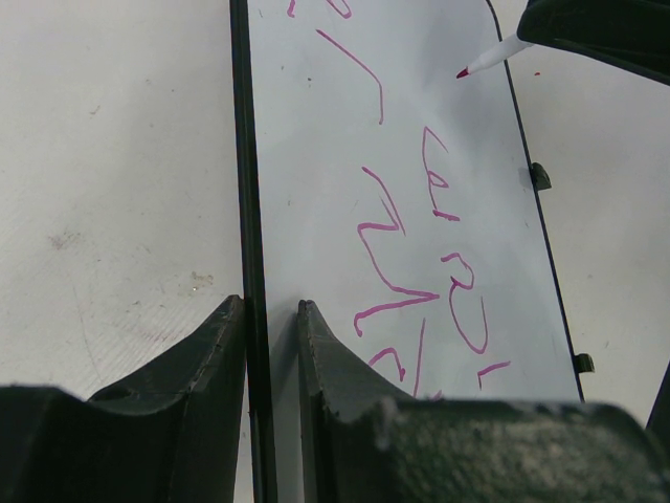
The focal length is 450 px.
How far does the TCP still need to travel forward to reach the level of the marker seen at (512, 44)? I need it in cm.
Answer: 12.5
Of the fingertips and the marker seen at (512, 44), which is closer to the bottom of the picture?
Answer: The fingertips.
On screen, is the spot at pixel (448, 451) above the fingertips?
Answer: No.
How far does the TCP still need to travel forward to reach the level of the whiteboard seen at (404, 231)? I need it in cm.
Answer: 5.7
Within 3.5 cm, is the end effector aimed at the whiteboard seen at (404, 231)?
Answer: No.
